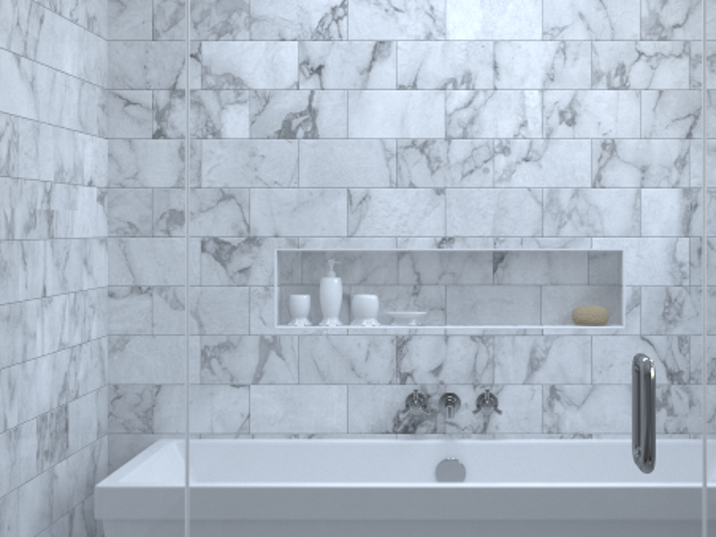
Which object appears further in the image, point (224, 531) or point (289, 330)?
point (289, 330)

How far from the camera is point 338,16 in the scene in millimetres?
6985

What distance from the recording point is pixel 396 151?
6.67 meters

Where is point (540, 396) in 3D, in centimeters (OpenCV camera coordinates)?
(81, 56, 617)

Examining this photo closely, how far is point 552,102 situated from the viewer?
6731 millimetres

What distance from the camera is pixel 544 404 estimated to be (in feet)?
20.2

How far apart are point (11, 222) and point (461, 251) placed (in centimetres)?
201

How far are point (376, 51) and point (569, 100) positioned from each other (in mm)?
981

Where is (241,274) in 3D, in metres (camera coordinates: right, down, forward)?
(-0.53, 0.03, 6.52)

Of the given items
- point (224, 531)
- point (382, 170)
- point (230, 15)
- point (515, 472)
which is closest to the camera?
point (224, 531)

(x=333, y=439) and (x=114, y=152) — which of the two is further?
(x=114, y=152)

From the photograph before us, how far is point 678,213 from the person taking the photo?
21.4ft

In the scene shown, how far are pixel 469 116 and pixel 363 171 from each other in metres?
0.58

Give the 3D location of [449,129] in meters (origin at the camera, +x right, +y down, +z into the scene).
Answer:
(0.44, -0.67, 6.69)

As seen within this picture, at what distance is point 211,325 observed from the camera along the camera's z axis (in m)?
6.45

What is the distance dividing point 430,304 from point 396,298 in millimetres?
157

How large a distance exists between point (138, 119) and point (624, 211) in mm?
2396

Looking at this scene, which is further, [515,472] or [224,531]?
[515,472]

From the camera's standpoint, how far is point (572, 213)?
256 inches

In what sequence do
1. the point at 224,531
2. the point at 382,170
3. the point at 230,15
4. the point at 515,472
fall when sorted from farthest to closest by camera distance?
1. the point at 230,15
2. the point at 382,170
3. the point at 515,472
4. the point at 224,531

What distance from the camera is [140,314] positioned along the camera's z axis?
6.54 metres

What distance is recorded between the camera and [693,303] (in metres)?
6.36

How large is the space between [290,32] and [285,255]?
1171mm
